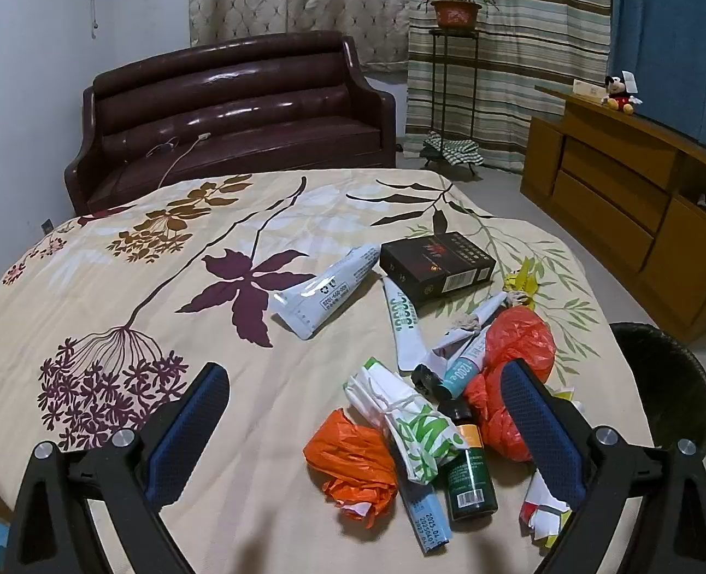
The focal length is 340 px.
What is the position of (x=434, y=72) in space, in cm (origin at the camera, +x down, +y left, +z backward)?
(-142.3, -53.3, -185.3)

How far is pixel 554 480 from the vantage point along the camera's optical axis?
0.064 metres

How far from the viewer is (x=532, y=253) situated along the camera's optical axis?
0.315m

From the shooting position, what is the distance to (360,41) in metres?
1.953

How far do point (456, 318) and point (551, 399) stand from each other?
176 millimetres

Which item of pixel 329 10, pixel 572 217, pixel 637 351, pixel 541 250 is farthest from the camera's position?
pixel 329 10

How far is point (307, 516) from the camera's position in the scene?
0.145 m

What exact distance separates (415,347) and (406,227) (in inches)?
6.78

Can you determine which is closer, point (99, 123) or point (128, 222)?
point (128, 222)

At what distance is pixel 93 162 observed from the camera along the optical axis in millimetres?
1414

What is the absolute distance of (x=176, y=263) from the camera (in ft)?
1.076

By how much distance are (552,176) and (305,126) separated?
1453mm

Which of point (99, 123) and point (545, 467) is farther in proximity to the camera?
point (99, 123)

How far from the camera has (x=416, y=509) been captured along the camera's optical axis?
13.7 cm

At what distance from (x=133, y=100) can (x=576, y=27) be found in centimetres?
283.7

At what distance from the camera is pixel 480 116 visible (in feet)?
6.306

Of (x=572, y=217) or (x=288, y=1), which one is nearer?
(x=572, y=217)

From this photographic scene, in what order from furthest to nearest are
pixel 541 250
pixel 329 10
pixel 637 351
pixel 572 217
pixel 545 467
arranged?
pixel 329 10 > pixel 572 217 > pixel 637 351 > pixel 541 250 > pixel 545 467

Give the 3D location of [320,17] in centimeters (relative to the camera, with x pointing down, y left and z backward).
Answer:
(-189.3, 24.9, -179.7)

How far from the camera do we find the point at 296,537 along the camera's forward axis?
0.135 m

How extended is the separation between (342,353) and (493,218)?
273mm

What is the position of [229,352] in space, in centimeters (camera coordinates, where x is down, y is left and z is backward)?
(4.9, 9.2, -23.4)

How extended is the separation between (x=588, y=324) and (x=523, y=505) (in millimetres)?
168
